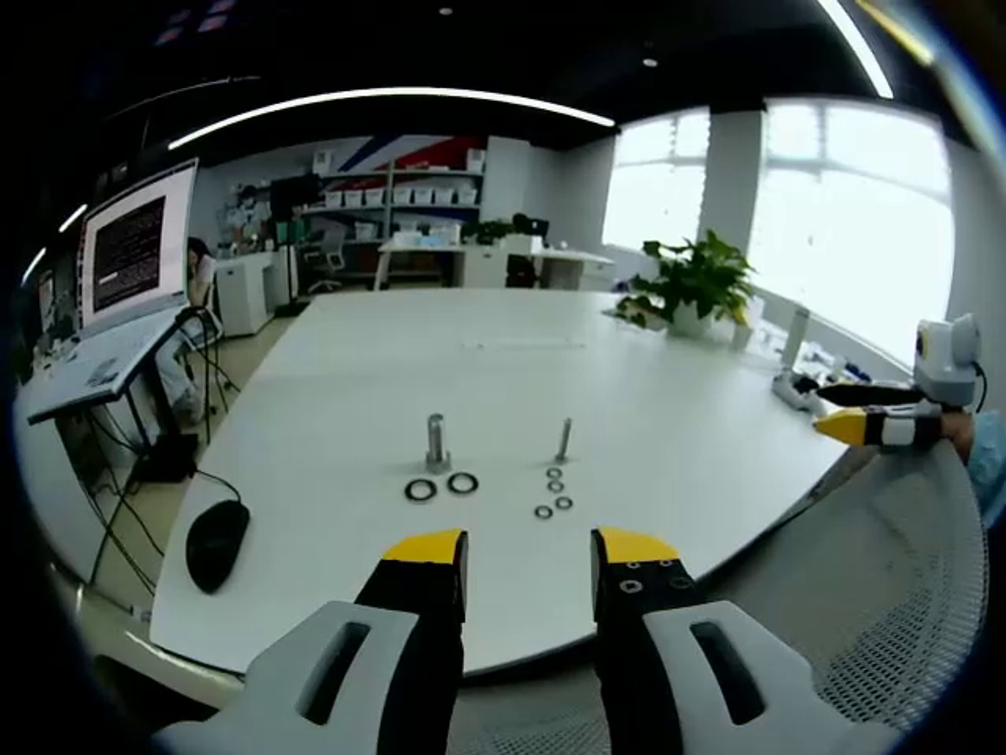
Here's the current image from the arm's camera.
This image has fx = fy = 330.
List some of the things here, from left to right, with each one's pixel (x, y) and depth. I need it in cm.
1. white storage bin: [352, 198]; 425.3 cm
2. white storage bin: [374, 197]; 437.7 cm
3. white storage bin: [422, 195]; 461.6 cm
4. large silver bolt: [437, 458]; 36.4 cm
5. green potted plant: [695, 283]; 86.8 cm

